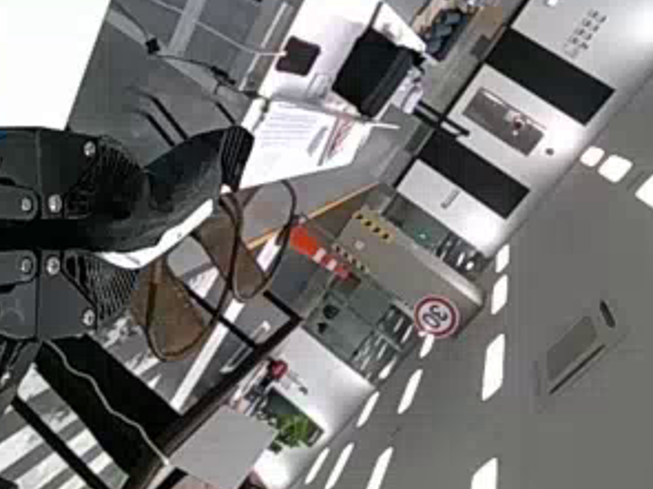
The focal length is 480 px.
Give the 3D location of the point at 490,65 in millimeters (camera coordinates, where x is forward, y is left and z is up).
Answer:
(8309, -2804, 3092)

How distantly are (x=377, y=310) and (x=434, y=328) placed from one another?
4223 millimetres

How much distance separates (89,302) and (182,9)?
171.1cm

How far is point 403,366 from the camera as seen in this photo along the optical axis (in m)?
9.673

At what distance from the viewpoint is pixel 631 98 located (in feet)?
25.835

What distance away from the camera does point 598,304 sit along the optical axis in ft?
14.177

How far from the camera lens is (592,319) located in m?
4.166

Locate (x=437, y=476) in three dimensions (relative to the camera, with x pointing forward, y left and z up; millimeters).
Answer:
(4929, -1108, -2348)

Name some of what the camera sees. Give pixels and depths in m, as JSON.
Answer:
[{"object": "round red-rimmed sign", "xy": [434, 315], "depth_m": 5.283}, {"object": "grey ceiling", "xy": [649, 381], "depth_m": 2.954}]

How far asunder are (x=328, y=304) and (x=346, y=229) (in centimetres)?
227.2

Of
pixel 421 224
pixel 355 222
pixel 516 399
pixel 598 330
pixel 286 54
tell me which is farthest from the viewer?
pixel 421 224

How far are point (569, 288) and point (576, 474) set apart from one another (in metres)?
2.589

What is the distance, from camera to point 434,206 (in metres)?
8.949

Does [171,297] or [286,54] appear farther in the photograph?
[171,297]

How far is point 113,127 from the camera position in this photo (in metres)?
1.802

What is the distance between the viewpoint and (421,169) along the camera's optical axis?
886.5 cm

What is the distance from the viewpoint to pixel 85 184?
0.170m

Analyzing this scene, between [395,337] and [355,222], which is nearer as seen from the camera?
[355,222]
